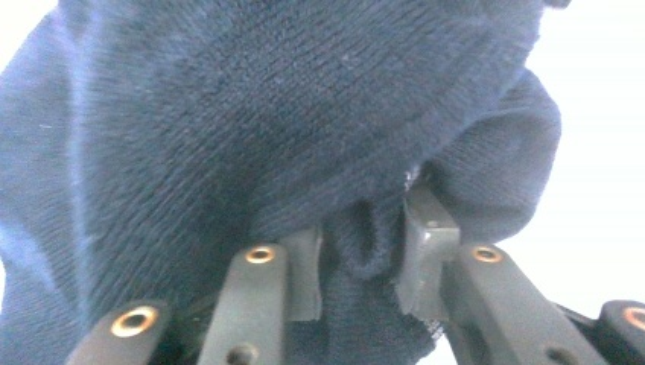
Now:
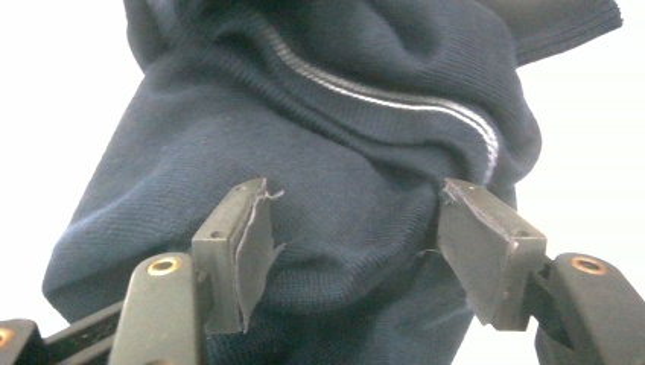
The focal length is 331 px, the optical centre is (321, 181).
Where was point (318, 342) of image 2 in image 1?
out of view
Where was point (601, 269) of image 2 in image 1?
on the gripper
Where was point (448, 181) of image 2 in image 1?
moved
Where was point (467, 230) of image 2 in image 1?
moved
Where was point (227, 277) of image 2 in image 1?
moved
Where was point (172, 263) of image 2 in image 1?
on the gripper
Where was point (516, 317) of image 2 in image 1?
on the gripper
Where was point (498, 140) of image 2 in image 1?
moved
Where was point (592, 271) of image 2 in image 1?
on the gripper
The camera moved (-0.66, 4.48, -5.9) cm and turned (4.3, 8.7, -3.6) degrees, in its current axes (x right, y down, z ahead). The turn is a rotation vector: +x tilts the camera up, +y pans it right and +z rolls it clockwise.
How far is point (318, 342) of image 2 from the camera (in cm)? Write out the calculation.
Match in image 1: out of view, so can't triangulate
Depth ≈ 10.1 cm
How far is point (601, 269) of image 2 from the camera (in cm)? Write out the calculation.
Match in image 1: it moves with the camera, so can't triangulate
Depth ≈ 6.1 cm
